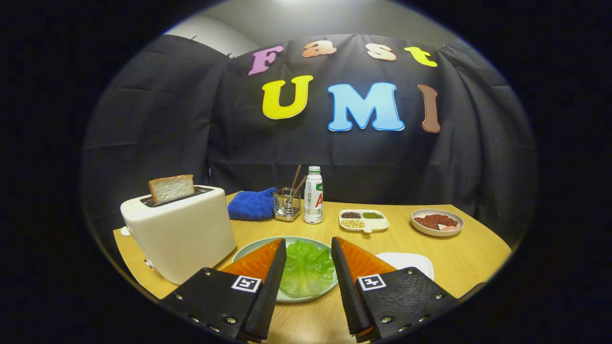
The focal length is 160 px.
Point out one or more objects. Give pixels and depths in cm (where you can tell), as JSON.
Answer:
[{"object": "wire-mesh metal holder", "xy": [287, 204]}, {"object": "smooth plate", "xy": [253, 248]}, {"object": "glossy plastic-looking toaster", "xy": [179, 229]}, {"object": "glossy plastic bottle", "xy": [313, 196], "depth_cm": 46.8}, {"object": "fuzzy blue cloth", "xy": [251, 205], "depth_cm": 48.7}]

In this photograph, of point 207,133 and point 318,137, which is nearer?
point 318,137

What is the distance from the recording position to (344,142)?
26.25 inches

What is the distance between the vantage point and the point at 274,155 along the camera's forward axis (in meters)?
0.774

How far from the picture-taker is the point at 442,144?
0.544m

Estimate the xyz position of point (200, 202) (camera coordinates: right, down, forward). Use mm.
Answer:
(-180, 45, 208)

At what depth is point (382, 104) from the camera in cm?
58.3

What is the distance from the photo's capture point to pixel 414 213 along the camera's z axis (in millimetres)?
454

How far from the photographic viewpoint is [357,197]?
68.8cm

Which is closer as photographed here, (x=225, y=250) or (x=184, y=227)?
(x=184, y=227)

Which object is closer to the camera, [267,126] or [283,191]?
[283,191]

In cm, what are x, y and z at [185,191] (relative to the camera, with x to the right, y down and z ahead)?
(-25.1, 3.1, 23.8)

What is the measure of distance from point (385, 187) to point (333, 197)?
248mm

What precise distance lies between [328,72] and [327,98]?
0.195 meters

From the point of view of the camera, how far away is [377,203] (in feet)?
2.206

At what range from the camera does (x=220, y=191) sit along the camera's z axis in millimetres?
265

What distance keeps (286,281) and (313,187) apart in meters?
0.314

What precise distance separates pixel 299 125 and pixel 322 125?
11.4 centimetres
